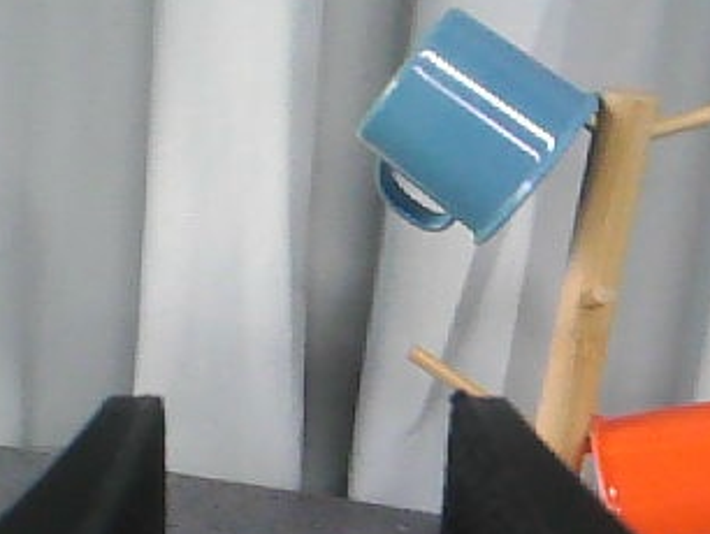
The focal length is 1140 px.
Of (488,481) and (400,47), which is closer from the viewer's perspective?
(488,481)

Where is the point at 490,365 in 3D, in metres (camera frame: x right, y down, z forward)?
(0.074, 0.054, 0.635)

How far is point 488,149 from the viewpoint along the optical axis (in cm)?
42.1

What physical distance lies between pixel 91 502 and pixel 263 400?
576mm

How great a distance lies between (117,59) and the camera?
62.9 centimetres

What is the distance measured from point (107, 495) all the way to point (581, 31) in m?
0.515

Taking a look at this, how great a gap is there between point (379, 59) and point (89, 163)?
17.8cm

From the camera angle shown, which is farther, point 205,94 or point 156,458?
point 205,94

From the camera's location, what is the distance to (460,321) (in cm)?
62.5

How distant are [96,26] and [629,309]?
33.3 centimetres

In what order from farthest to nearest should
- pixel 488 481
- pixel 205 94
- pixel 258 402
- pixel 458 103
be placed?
pixel 258 402
pixel 205 94
pixel 458 103
pixel 488 481

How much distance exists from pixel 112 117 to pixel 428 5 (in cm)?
19.3

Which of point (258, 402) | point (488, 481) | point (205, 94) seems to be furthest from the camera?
point (258, 402)

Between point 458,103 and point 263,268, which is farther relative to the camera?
point 263,268

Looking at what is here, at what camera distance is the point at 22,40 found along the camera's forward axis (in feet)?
1.974

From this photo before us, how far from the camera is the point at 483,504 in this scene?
90mm

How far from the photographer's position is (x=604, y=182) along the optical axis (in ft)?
1.439

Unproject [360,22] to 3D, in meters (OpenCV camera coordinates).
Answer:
(0.003, -0.130, 0.602)

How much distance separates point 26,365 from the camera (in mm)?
691

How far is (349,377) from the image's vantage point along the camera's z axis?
681 mm

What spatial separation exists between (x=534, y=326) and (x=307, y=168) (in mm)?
150

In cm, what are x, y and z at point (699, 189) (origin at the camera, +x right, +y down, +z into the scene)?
(18.2, -4.2, 61.3)

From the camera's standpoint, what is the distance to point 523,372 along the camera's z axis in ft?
2.091
